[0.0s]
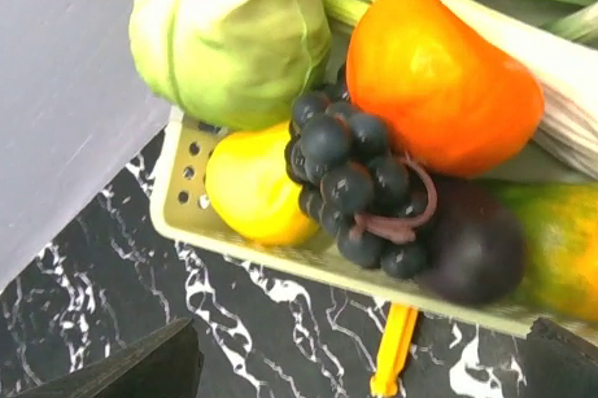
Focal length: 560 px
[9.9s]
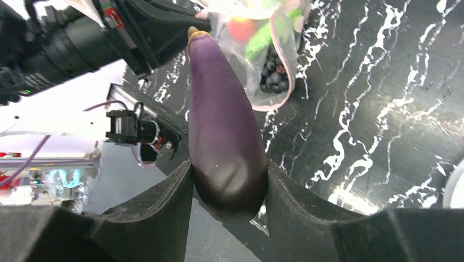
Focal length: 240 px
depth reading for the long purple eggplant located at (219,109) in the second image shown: 0.140m
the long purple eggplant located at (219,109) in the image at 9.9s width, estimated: 0.041m
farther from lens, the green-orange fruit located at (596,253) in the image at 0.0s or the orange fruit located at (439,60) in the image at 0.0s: The green-orange fruit
